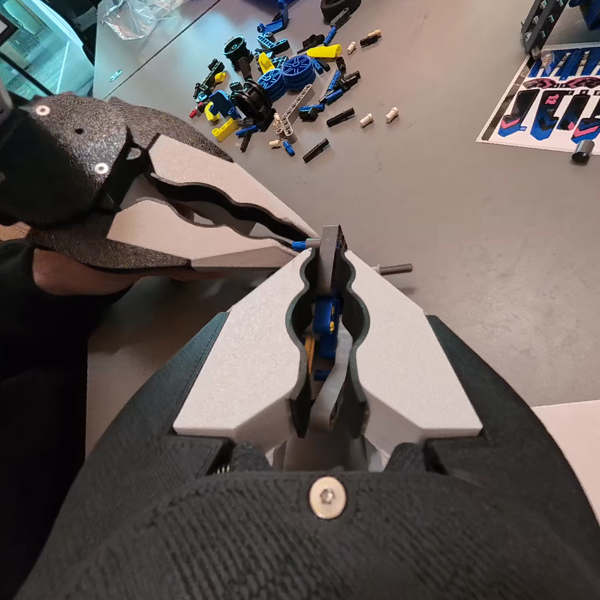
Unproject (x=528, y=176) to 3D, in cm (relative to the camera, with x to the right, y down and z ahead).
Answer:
(12.3, -6.7, 15.1)

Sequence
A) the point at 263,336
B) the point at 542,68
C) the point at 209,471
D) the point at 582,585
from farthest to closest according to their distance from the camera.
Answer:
the point at 542,68 > the point at 263,336 > the point at 209,471 > the point at 582,585

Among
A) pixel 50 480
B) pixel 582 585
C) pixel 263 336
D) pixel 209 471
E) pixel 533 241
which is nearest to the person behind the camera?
pixel 582 585

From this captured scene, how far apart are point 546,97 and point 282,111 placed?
21.5 cm

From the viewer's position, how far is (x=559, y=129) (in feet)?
0.499

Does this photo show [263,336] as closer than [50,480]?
Yes

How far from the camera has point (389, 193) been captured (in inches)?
7.54

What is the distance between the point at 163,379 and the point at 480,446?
0.231 feet

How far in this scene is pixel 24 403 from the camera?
0.237 m

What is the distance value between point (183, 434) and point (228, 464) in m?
0.011

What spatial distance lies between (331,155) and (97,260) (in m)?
0.170

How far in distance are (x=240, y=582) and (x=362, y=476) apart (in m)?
0.022

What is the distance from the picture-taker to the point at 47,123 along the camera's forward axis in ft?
0.525

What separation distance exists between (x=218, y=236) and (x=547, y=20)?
9.05 inches

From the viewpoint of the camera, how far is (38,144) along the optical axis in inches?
6.22

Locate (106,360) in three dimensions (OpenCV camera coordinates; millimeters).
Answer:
(-147, 45, 259)

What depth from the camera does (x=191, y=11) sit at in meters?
0.588

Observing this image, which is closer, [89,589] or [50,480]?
[89,589]

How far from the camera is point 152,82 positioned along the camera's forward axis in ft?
1.657

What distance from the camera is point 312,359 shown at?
151mm

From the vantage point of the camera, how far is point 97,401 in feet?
0.800

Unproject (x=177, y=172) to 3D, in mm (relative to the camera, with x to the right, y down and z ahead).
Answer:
(-63, -68, 167)
